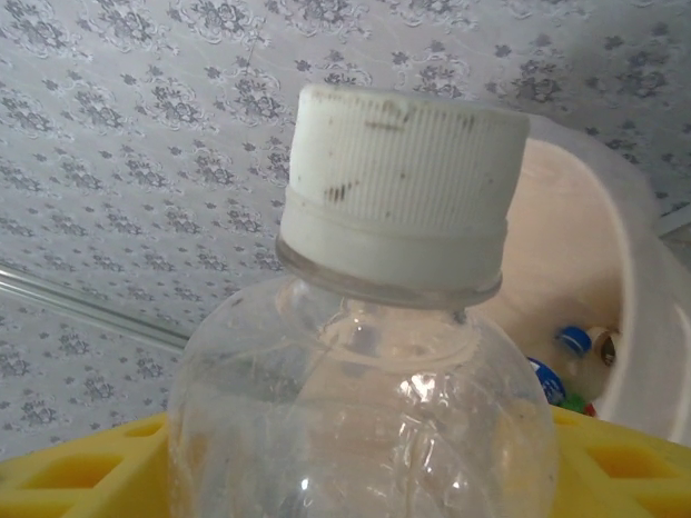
Input: Who is nearer to the camera, the blue-capped bottle near (573, 341) or the point at (427, 479)?
a. the blue-capped bottle near (573, 341)
b. the point at (427, 479)
Output: b.
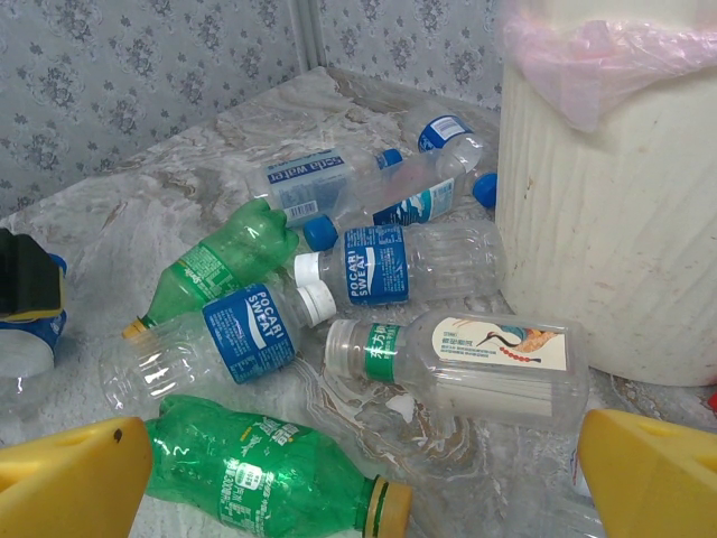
Input: Who is nearer to the camera, the point at (531, 39) or the white bird label near (471, 359)?
a. the white bird label near (471, 359)
b. the point at (531, 39)
Output: b.
